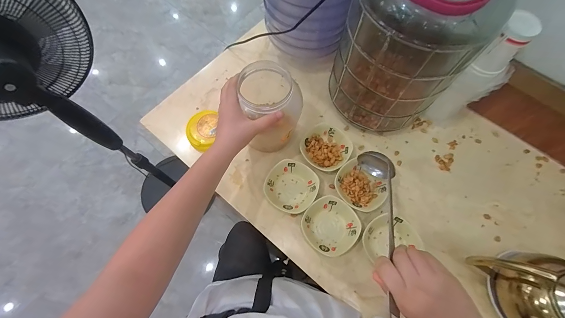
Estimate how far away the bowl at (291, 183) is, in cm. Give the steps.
Endpoints: (269, 171), (313, 201)
True size ≈ 10.8 cm
Size in the image = √((313 - 269)² + (201 - 171)²) = 53 px
Focal length ≈ 260 px
Depth = focal length × true size / size in the image = 260 × 10.8 / 53 = 53.0 cm
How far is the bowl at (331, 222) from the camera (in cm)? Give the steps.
Endpoints: (309, 207), (352, 247)
True size ≈ 11.3 cm
Size in the image = √((352 - 309)² + (247 - 207)²) = 59 px
Depth = focal length × true size / size in the image = 260 × 11.3 / 59 = 49.8 cm
